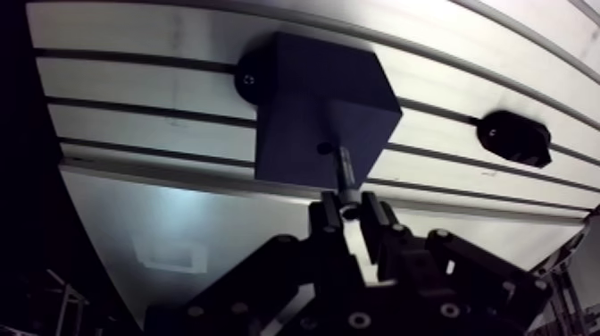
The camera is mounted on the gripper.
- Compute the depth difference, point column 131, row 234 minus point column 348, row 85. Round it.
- Roughly 8 in
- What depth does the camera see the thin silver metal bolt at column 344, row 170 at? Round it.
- Roughly 7 in
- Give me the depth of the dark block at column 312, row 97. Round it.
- Roughly 7 in
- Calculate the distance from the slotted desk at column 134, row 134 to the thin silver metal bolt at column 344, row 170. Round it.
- Roughly 8 in
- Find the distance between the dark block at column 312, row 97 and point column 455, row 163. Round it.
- Roughly 9 in
